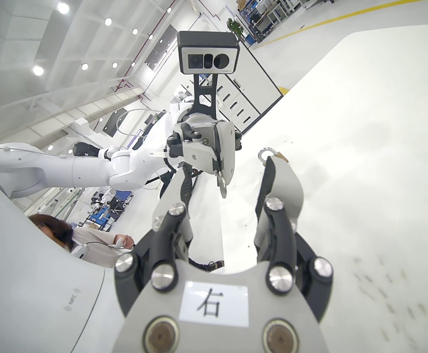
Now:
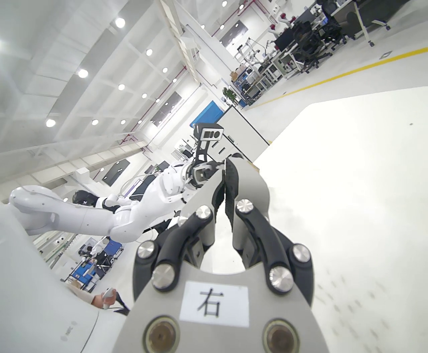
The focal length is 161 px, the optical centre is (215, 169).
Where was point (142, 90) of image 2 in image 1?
[132, 24]
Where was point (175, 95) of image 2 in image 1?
[171, 29]
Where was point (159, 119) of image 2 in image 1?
[154, 61]
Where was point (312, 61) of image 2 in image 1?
out of view
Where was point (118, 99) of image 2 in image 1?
[106, 37]
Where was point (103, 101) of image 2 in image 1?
[89, 40]
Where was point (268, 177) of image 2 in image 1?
[290, 130]
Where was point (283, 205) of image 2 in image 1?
[310, 167]
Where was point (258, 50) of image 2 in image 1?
out of view
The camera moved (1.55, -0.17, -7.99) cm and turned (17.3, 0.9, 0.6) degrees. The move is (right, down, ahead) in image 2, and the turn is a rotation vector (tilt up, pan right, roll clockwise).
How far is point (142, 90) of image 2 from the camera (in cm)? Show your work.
Match in image 1: (132, 24)
Lens distortion: too large to triangulate
Estimated depth: about 520.6 cm
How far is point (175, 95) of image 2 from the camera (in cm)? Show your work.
Match in image 1: (171, 29)
Lens distortion: too large to triangulate
Estimated depth: about 605.6 cm
